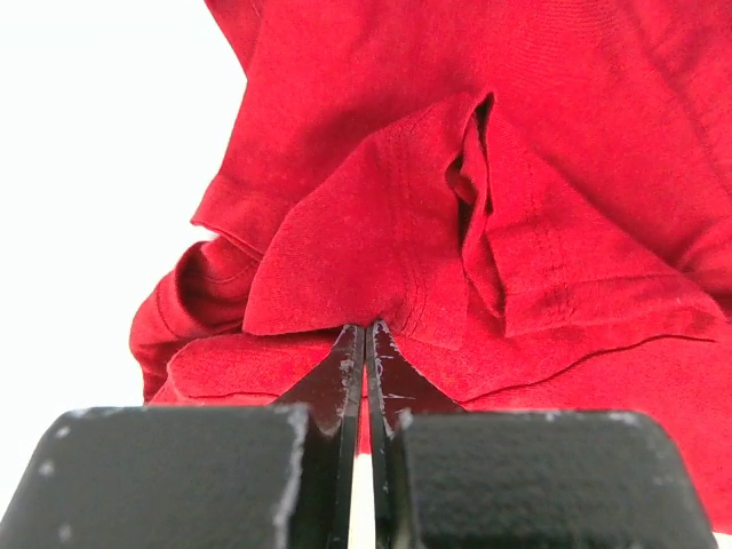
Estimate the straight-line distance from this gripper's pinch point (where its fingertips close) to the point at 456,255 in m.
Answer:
0.05

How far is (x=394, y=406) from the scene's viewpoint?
3.13 inches

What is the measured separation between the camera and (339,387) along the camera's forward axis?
90mm

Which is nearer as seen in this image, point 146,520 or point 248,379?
point 146,520

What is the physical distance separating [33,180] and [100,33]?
2.89 inches

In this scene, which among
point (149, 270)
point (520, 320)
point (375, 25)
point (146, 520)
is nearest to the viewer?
point (146, 520)

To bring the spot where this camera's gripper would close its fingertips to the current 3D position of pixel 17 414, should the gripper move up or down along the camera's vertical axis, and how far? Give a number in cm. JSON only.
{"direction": "down", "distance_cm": 5.8}

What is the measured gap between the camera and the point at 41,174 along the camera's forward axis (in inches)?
7.88

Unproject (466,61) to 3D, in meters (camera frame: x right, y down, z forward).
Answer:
(0.035, -0.078, 0.160)

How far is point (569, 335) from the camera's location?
18.6 cm

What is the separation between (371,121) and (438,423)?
0.499 feet

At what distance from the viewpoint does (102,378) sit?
23.3 centimetres

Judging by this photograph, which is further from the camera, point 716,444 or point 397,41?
point 716,444

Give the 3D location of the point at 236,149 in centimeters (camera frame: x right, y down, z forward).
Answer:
(-5.5, -5.3, 18.5)

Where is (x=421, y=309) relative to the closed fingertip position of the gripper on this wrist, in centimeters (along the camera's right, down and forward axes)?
(2.2, -0.5, 2.6)

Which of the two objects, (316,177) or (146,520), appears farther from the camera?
(316,177)

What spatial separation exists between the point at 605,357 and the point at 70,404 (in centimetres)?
27.0

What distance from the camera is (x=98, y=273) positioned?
0.701ft

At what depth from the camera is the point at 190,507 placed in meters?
0.03

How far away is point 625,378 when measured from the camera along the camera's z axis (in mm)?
189

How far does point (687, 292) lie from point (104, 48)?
248 millimetres

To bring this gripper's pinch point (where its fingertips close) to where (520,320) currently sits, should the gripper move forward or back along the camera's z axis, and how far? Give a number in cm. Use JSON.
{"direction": "forward", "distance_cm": 3.0}

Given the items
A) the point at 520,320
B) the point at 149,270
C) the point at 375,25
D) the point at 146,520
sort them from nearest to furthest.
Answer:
the point at 146,520
the point at 375,25
the point at 520,320
the point at 149,270

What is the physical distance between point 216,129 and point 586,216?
0.501 ft

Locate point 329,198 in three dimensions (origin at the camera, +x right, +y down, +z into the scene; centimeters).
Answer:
(-1.4, -2.9, 16.2)

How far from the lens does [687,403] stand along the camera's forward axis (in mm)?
191

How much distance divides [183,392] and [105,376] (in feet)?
0.26
